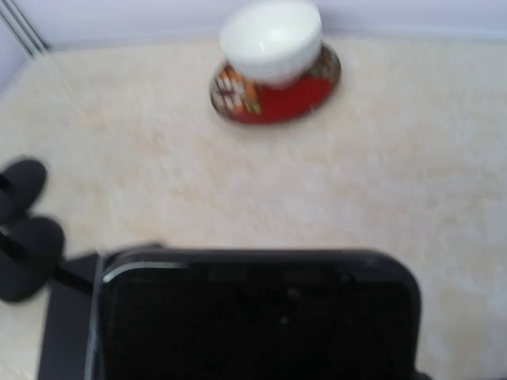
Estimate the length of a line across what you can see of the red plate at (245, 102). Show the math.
Real span ~ 15.4 cm
Edge pixels: (212, 100), (340, 75)
Apparent span = sqrt((340 - 212)**2 + (100 - 75)**2) = 130 px
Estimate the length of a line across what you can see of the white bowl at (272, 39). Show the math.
Real span ~ 11.4 cm
Edge pixels: (220, 43), (321, 43)
Apparent span = 321 - 220 = 101 px
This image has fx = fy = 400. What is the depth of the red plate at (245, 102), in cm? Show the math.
Depth = focal length * real span / apparent span = 400 * 15.4 / 130 = 47.4 cm
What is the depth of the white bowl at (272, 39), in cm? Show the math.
Depth = focal length * real span / apparent span = 400 * 11.4 / 101 = 45.1 cm
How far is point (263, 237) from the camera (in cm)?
37.5
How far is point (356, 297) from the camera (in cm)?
8.0
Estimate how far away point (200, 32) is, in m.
0.630
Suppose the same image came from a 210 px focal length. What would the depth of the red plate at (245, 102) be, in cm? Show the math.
Depth = focal length * real span / apparent span = 210 * 15.4 / 130 = 24.9 cm
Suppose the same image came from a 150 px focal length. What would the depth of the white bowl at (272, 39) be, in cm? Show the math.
Depth = focal length * real span / apparent span = 150 * 11.4 / 101 = 16.9 cm
